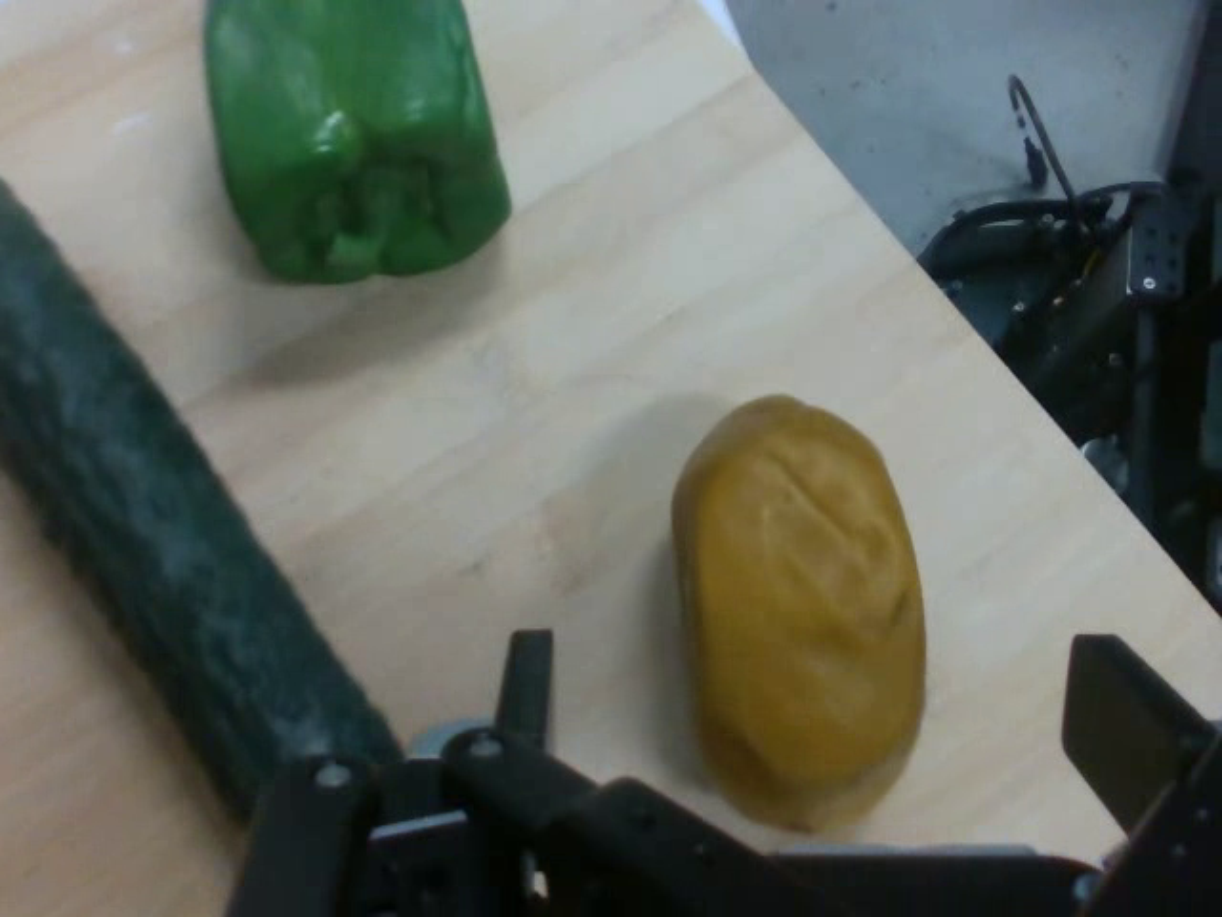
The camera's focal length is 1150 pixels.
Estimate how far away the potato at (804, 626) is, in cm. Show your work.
Actual span ≈ 8.9 cm
Endpoints: (776, 396), (829, 820)
Span in the image = sqrt((829 - 776)^2 + (820 - 396)^2) = 427 px
Distance from the camera = focal length * actual span / span in the image = 1150 * 8.9 / 427 = 24.0 cm
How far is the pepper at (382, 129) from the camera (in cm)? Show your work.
Actual span ≈ 5.8 cm
Endpoints: (219, 148), (490, 117)
Span in the image = sqrt((490 - 219)^2 + (148 - 117)^2) = 273 px
Distance from the camera = focal length * actual span / span in the image = 1150 * 5.8 / 273 = 24.4 cm
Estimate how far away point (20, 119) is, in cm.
31.6
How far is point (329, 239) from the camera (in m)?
0.270
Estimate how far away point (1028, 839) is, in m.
0.265
